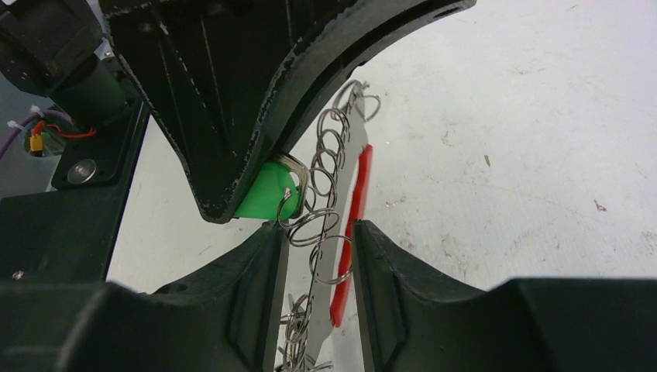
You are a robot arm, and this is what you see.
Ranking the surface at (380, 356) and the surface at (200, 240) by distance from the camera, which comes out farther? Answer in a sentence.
Given the surface at (380, 356) and the surface at (200, 240), the farther one from the lens is the surface at (200, 240).

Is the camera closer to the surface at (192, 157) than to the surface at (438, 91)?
yes

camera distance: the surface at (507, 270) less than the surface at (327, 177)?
yes

